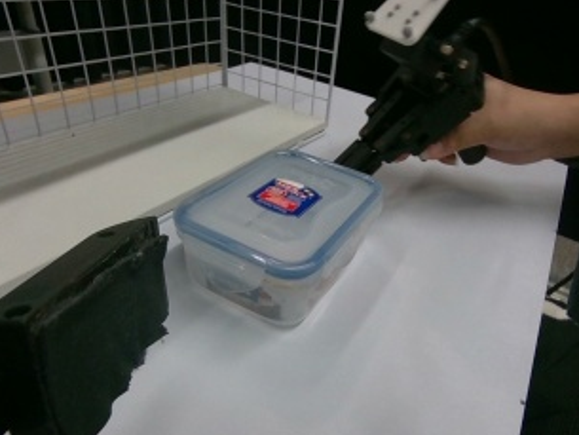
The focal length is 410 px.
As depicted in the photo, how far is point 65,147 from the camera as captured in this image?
36.6 centimetres

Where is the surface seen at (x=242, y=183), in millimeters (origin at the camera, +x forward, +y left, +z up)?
(267, 29, 22)

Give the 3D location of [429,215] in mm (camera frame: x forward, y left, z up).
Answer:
(349, -123, 2)

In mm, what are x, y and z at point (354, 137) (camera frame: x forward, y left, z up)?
(476, -76, 93)

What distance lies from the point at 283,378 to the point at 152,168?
21.4cm

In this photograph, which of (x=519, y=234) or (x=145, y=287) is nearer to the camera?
(x=145, y=287)

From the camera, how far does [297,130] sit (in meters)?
0.44

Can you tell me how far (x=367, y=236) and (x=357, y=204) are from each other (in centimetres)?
6.5

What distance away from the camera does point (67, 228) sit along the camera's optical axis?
276 mm

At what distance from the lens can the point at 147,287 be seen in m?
0.09

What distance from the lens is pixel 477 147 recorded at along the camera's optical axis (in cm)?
34.0

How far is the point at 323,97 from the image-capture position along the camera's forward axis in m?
0.58

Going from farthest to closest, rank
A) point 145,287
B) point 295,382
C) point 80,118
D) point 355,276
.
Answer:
1. point 80,118
2. point 355,276
3. point 295,382
4. point 145,287

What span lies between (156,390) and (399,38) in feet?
0.81

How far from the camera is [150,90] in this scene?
501 millimetres

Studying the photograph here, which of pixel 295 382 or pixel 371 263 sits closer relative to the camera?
pixel 295 382

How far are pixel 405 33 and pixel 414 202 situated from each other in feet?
0.50

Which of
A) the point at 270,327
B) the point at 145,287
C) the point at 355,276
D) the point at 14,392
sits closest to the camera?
the point at 14,392

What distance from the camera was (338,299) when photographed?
25.9 cm

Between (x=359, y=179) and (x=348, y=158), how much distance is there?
0.04 metres

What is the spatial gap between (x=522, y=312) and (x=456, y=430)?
10.9cm

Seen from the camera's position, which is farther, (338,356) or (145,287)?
(338,356)

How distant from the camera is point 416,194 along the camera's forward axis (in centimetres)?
37.8
